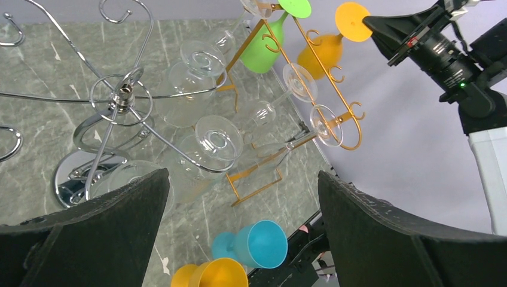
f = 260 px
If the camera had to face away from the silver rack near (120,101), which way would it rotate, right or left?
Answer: right
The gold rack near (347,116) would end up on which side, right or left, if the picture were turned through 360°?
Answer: right
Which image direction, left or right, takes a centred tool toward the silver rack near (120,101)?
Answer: left
